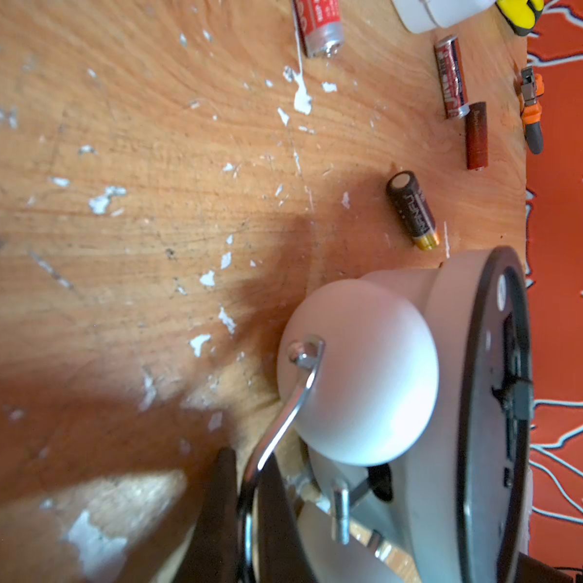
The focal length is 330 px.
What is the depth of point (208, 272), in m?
0.093
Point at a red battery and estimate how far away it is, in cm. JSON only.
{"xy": [315, 27], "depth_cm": 11.3}
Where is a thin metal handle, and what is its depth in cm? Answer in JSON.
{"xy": [305, 353], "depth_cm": 9.0}
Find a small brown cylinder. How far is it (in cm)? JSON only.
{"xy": [477, 130], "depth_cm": 26.4}
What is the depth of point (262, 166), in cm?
10.8
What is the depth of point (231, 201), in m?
0.099
